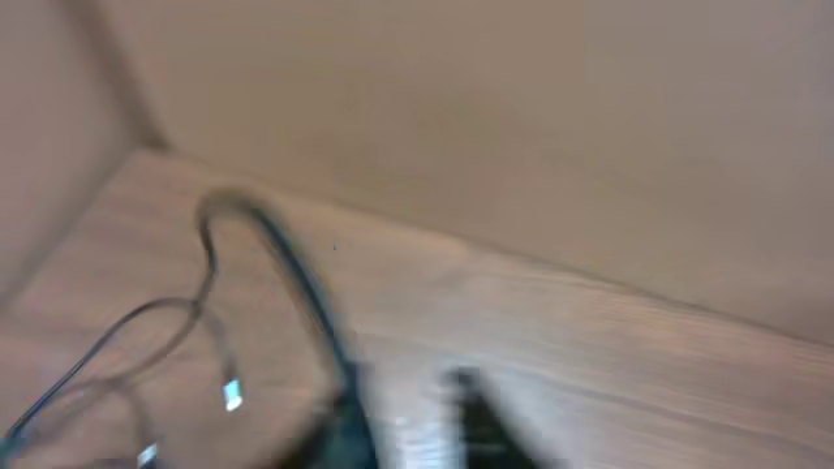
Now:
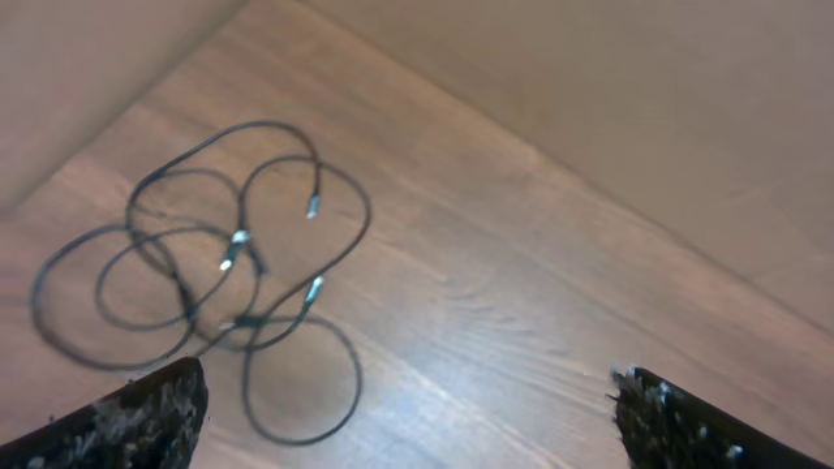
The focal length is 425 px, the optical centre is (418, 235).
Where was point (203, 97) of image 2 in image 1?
[77, 295]
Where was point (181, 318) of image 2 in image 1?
out of view
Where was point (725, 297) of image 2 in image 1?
[693, 334]
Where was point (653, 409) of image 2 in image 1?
on the gripper
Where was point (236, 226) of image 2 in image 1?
[140, 441]
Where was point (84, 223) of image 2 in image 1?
out of view
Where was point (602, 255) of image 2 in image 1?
[561, 333]
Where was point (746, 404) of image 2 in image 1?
[757, 448]
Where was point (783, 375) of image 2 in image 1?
[779, 400]
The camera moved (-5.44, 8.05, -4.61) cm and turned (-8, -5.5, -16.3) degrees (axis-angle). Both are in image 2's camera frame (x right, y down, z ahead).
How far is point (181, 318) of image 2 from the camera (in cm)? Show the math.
In image 1: out of view, so can't triangulate
Depth by eye ≈ 47.9 cm
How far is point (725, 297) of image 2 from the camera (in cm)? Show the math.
In image 1: (693, 334)
Lens distortion: small
Without the rotation = (693, 334) rotated by (8, 5.5, 16.3) degrees = (710, 359)
Parallax in y = 359 − 297 = 62 px
Pixels from centre = 359 − 235 = 124 px
Depth = (focal length × move down − pixels from centre × move ahead) ÷ parallax = (425 × 8.05 − 124 × (-4.61)) ÷ 62 = (3421.25 − (-571.64)) ÷ 62 = 3992.89 ÷ 62 = 64.4 cm
